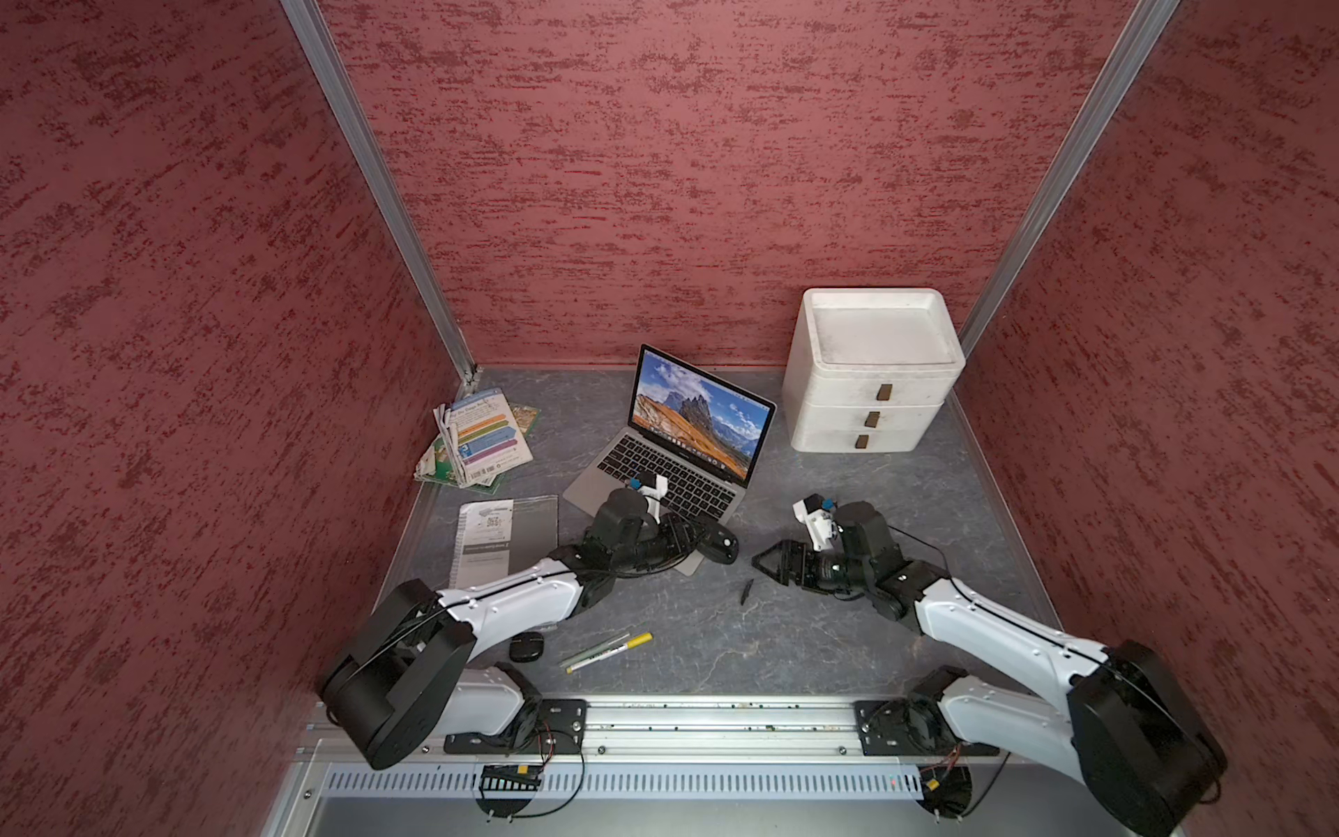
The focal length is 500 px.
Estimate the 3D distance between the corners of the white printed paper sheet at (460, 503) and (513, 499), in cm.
9.7
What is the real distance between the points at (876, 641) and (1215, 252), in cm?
71.3
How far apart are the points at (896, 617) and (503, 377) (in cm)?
97.9
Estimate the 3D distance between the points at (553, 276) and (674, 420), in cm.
39.9
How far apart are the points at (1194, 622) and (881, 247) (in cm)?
75.9
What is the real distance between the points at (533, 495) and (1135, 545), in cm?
100.7
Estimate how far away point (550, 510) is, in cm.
97.4
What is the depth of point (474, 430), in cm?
108.6
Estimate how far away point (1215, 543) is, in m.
0.646
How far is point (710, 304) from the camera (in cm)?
112.6
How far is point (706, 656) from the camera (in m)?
0.820
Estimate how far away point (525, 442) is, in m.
1.084
